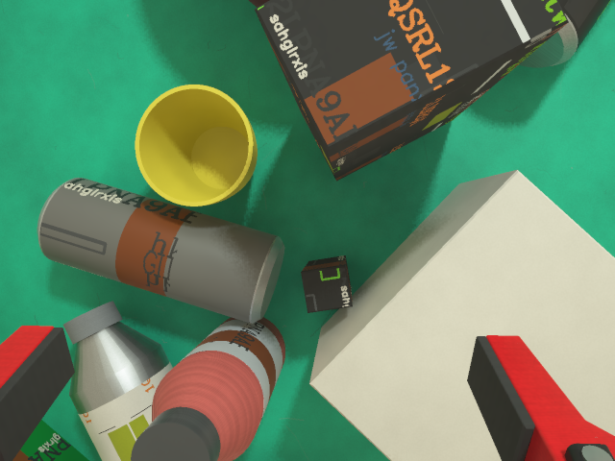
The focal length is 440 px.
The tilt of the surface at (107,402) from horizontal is 8 deg.
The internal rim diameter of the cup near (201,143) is 0.06 m.
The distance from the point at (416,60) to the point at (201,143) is 0.18 m.
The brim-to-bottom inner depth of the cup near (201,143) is 0.05 m.
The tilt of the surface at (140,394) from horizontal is 43 deg.
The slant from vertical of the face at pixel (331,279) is 90 deg.
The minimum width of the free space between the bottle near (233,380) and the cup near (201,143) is 0.07 m.
